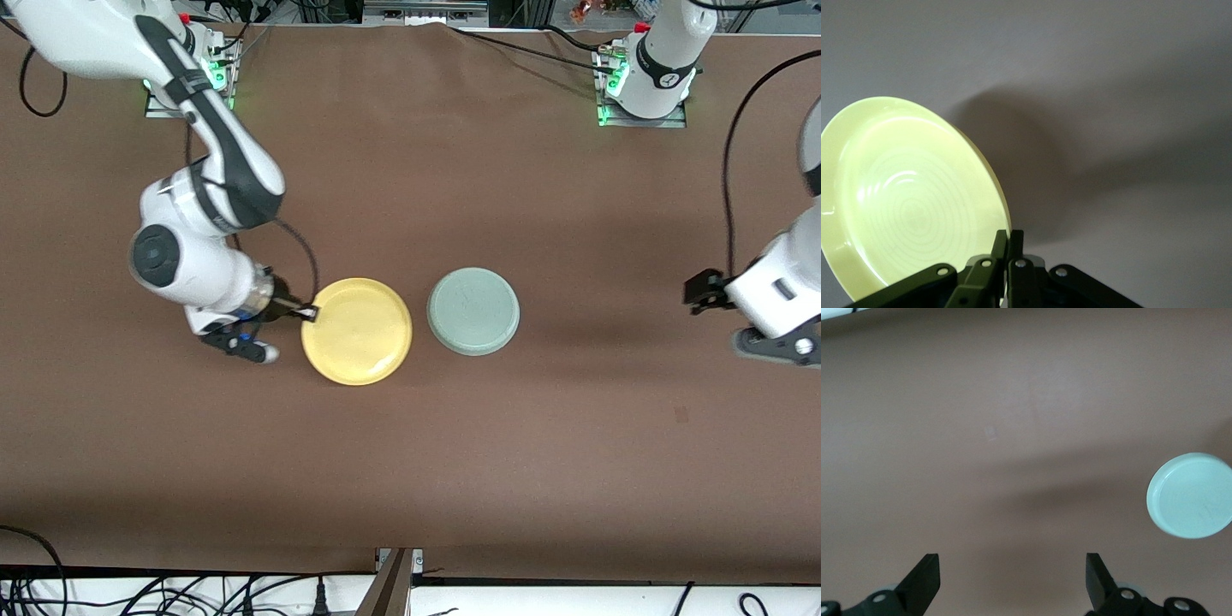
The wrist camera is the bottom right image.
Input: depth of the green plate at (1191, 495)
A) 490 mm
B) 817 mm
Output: A
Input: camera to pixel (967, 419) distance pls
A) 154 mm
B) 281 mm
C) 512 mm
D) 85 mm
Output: C
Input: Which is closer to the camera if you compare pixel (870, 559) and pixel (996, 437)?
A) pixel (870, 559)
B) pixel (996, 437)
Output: B
